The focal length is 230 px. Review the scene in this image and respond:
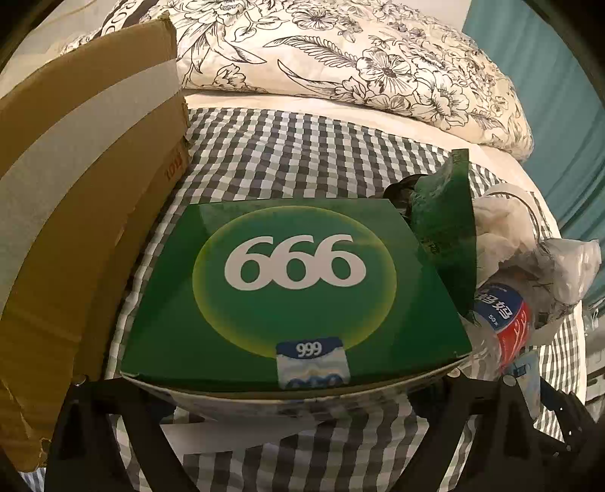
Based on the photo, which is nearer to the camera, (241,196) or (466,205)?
(466,205)

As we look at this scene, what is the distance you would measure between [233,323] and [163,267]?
38 mm

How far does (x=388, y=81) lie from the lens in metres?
0.252

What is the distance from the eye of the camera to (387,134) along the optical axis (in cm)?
25.0

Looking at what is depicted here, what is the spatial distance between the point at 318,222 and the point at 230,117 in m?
0.239

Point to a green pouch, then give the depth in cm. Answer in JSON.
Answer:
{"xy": [442, 212], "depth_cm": 8.4}

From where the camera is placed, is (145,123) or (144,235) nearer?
(145,123)

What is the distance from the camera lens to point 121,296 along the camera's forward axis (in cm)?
12.3

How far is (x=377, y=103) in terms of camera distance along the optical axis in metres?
0.288

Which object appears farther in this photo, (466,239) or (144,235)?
(144,235)

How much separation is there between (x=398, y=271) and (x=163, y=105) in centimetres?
17.4

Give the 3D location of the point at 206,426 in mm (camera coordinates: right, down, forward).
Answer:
(-48, 92, 98)

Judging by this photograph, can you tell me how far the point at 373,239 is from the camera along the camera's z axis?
0.290 feet

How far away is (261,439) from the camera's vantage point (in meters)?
0.099

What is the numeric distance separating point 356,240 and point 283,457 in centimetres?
12.1

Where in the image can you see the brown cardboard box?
(75, 189)

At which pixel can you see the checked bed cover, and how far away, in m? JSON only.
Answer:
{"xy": [303, 151], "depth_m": 0.221}

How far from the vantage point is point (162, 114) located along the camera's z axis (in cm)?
11.9

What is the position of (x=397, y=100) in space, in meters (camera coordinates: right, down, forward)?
(0.161, -0.248, 0.273)

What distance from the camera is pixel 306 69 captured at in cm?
24.8

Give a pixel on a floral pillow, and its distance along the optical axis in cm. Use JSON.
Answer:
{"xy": [378, 75], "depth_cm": 24.8}

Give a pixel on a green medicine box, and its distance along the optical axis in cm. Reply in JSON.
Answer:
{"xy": [295, 273], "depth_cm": 7.7}
